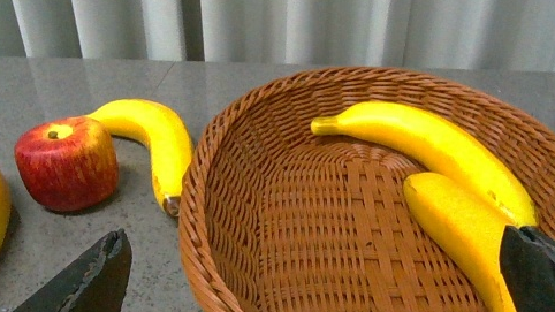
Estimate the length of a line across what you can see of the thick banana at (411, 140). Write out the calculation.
Physical size ≈ 15.8 cm
Edge pixels: (345, 110), (525, 191)
Size in the image = sqrt((525 - 345)^2 + (191 - 110)^2) = 197 px
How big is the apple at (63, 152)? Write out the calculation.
Physical size ≈ 7.3 cm
Edge pixels: (56, 121), (78, 210)
Size in the image = sqrt((78 - 56)^2 + (210 - 121)^2) = 92 px
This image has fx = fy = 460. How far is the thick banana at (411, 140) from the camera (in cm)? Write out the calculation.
Depth = focal length * physical size / size in the image = 460 * 15.8 / 197 = 36.9 cm
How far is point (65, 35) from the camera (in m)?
0.664
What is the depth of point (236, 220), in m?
0.309
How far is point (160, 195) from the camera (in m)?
0.338
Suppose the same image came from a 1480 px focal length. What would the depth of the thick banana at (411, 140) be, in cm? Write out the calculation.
Depth = focal length * physical size / size in the image = 1480 * 15.8 / 197 = 118.7 cm
